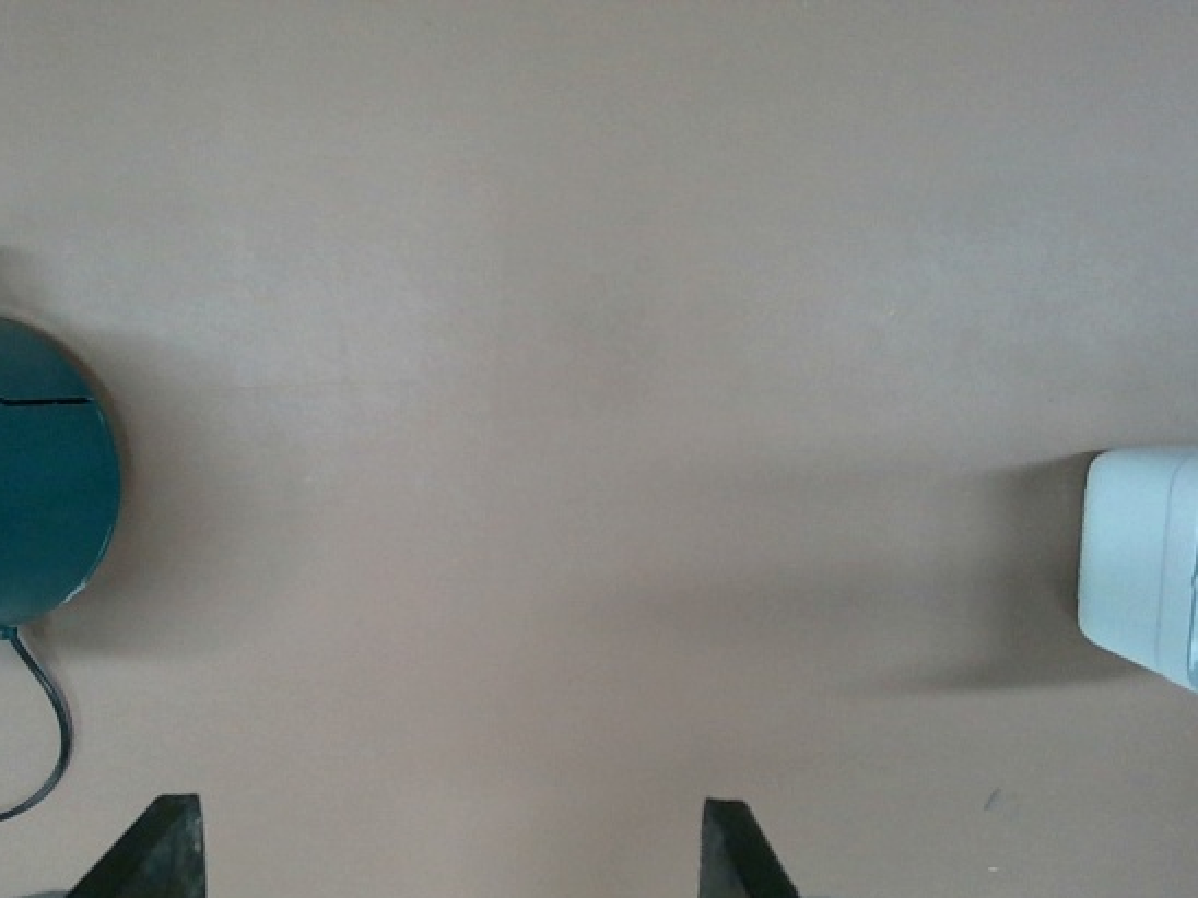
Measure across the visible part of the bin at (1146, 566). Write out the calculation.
Physical size: about 14.2 cm
Opposite edges: (1137, 449), (1137, 665)
Apparent size = 665 - 449 = 216 px
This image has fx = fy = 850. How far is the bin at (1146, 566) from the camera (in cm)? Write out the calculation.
Depth = focal length * physical size / apparent size = 850 * 14.2 / 216 = 55.9 cm
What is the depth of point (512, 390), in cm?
60.6
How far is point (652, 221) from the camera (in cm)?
58.4
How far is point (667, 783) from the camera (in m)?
0.65
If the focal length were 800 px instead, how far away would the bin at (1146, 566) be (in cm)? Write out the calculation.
Depth = focal length * physical size / apparent size = 800 * 14.2 / 216 = 52.6 cm
